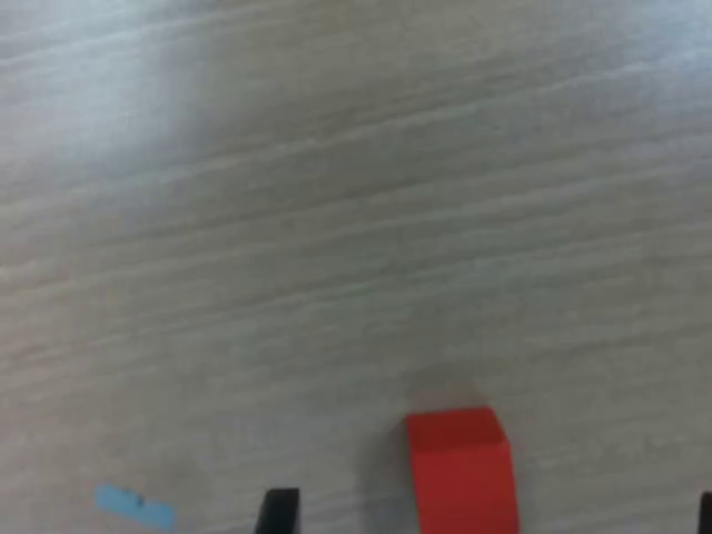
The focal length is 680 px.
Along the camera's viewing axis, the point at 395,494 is 200 millimetres out.
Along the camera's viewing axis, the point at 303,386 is 195 millimetres out.
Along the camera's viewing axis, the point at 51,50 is 182 millimetres out.
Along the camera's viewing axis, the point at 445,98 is 183 millimetres out.
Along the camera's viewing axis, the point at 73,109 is 184 millimetres out.
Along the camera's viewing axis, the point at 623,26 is 180 millimetres out.
